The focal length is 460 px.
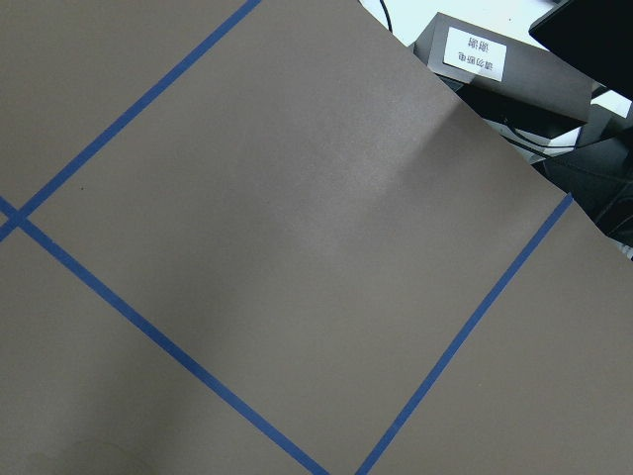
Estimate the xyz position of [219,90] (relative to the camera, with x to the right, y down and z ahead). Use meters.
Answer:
(-0.099, -0.147, 0.461)

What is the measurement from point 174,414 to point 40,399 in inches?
4.55

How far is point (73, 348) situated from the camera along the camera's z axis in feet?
1.34

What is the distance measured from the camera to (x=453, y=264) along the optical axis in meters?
0.49

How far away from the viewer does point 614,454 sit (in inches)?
19.57

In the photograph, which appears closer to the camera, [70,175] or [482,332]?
[70,175]

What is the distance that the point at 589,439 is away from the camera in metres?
0.49

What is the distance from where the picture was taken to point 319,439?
44.0cm

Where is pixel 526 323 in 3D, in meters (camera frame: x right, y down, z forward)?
(0.228, 0.095, 0.495)

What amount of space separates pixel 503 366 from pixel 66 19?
564mm

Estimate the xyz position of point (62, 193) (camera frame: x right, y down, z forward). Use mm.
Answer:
(-235, -39, 421)

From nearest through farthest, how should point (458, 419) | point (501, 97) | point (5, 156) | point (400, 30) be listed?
point (5, 156) < point (458, 419) < point (501, 97) < point (400, 30)

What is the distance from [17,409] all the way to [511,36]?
2.442 ft

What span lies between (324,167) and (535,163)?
12.51 inches

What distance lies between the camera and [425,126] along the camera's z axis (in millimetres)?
499

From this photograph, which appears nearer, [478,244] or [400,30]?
[478,244]

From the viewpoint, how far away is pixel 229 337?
435mm

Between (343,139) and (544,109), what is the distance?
0.929 ft

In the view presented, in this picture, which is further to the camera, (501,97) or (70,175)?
(501,97)

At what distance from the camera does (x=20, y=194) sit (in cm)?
41.4

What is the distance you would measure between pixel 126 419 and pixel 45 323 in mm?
112

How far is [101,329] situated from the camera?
0.41m

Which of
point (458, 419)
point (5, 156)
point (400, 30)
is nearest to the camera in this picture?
point (5, 156)
